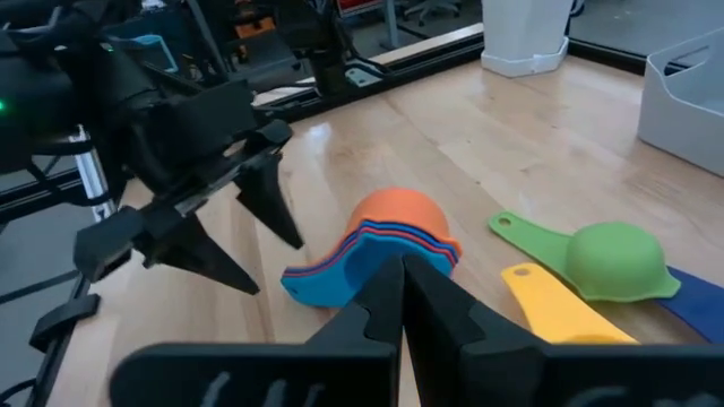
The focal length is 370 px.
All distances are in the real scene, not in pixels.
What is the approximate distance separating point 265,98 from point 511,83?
417 millimetres

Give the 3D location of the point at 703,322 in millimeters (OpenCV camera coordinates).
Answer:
(199, 69, 213)

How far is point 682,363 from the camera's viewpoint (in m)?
0.035

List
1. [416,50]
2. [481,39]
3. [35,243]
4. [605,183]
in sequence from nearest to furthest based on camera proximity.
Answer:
[605,183]
[481,39]
[416,50]
[35,243]

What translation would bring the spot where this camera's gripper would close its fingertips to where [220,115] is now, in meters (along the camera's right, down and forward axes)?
(-0.102, -0.076, 0.124)

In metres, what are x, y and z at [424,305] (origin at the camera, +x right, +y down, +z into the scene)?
(0.013, 0.021, 0.077)

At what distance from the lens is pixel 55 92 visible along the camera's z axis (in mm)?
218

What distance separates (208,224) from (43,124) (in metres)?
0.217

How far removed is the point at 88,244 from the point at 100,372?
0.162 meters

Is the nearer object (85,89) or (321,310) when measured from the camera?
(85,89)

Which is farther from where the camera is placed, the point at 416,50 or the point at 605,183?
the point at 416,50

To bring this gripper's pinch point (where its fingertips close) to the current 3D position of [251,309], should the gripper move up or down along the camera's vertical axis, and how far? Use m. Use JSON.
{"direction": "down", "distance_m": 0.069}

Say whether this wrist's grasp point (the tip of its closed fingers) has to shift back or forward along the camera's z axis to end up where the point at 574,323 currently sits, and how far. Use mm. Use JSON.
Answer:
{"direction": "forward", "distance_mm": 104}

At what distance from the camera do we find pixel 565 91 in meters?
0.482

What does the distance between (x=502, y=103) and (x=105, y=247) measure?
467 millimetres

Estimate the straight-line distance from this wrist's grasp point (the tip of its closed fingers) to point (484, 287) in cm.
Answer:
19.6

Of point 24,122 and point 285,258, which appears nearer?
point 24,122

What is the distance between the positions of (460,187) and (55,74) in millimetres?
333

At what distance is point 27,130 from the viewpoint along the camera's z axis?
207mm

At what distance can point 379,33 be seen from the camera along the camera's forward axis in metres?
3.600

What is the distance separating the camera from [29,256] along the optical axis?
200.3cm

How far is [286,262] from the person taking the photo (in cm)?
34.6

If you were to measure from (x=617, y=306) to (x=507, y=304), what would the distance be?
70 millimetres

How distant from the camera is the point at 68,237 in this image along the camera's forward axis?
82.50 inches

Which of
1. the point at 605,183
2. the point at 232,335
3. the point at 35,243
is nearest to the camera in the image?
the point at 232,335

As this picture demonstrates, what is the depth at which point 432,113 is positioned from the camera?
1.669 ft

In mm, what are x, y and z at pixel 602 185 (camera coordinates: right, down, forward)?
(221, -19, 337)
